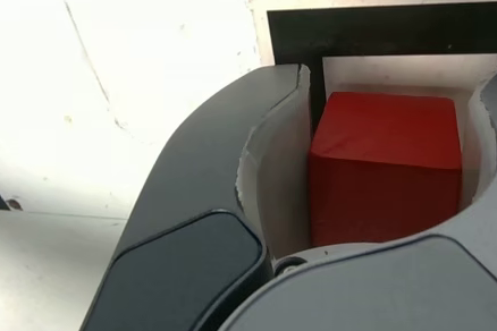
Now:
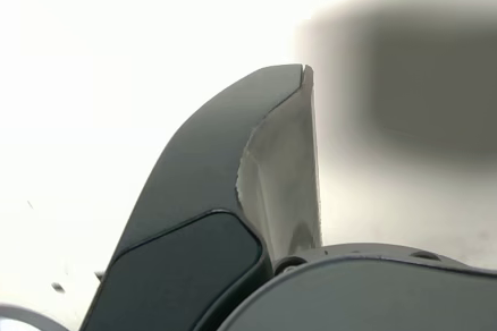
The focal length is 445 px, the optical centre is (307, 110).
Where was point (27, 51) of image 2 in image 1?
out of view
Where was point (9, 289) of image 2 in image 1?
out of view
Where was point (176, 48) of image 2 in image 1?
out of view
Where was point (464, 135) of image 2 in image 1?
out of view
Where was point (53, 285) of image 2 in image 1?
out of view
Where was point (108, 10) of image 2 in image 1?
out of view
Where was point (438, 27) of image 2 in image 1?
out of view
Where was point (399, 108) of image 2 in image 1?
out of view
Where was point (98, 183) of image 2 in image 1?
out of view
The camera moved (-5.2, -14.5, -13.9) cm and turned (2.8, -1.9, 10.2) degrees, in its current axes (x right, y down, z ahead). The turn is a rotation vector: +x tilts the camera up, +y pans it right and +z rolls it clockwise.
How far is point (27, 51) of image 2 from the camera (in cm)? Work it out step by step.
Same point in image 1: out of view, so can't triangulate
Depth: about 22.9 cm
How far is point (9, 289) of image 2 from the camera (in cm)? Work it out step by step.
Same point in image 1: out of view, so can't triangulate
Depth: about 34.5 cm
